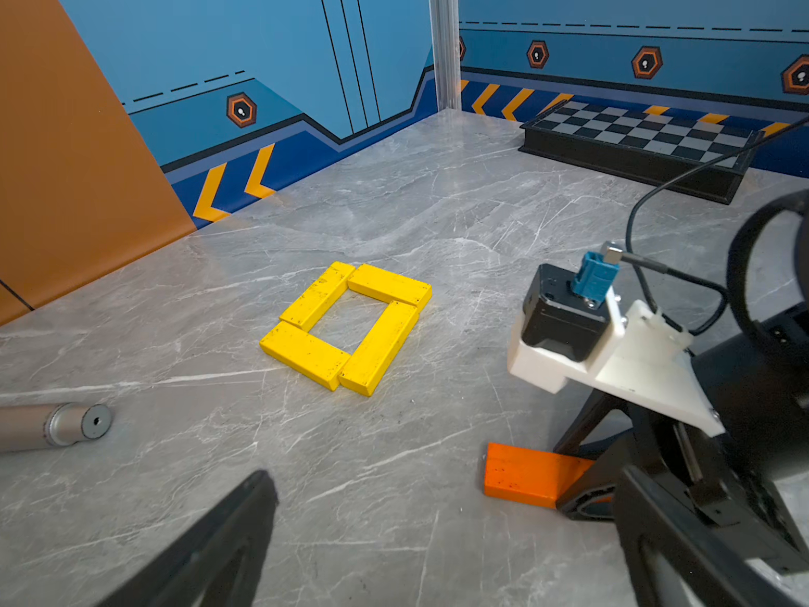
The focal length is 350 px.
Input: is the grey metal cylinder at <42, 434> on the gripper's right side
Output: no
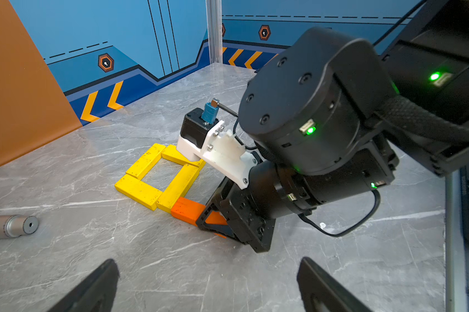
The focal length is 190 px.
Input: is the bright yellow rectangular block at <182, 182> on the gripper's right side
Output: no
